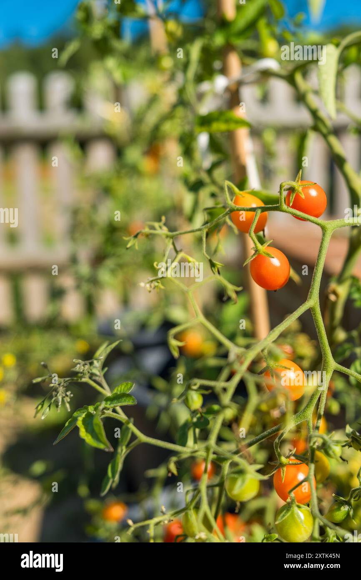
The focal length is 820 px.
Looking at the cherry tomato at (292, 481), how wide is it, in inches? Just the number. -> 0.9
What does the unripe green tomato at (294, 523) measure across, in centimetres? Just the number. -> 2.3
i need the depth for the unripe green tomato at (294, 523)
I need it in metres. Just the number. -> 0.449
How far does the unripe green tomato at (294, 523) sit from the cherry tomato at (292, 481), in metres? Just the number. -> 0.034
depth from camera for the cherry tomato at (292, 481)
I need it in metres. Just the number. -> 0.480
